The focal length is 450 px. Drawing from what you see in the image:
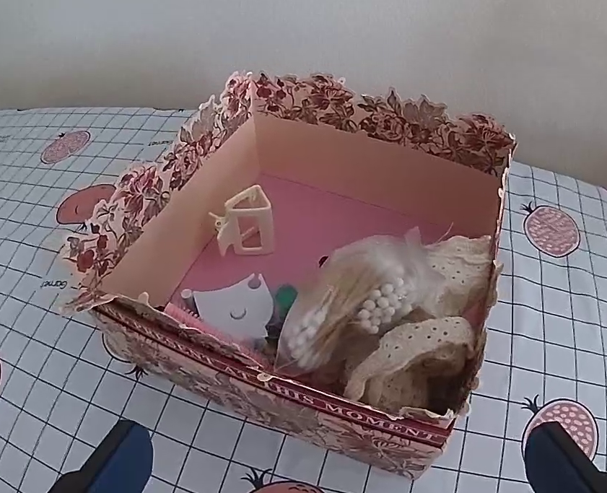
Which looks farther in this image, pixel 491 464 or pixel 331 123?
pixel 331 123

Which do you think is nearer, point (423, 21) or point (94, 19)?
point (423, 21)

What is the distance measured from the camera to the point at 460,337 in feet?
0.74

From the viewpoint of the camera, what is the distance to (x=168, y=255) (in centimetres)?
36.0

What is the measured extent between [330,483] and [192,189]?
0.27 meters

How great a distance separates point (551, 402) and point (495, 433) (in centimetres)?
6.3

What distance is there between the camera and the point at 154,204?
0.34 metres

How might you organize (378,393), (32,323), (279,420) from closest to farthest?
1. (378,393)
2. (279,420)
3. (32,323)

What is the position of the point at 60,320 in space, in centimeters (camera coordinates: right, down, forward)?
(-23.4, 6.5, 37.5)

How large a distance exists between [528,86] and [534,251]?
0.869 feet

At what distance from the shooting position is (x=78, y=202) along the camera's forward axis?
48.8 cm

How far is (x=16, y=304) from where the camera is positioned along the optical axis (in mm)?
389

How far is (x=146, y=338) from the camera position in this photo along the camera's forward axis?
272 millimetres

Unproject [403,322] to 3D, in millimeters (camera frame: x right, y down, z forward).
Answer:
(57, 43, 245)

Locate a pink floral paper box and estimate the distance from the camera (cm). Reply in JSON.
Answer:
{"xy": [165, 228], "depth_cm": 35.3}

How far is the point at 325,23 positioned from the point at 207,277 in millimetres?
417

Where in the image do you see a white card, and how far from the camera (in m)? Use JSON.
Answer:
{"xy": [237, 307], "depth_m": 0.354}

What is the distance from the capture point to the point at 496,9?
481mm

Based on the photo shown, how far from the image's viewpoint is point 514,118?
0.57 metres
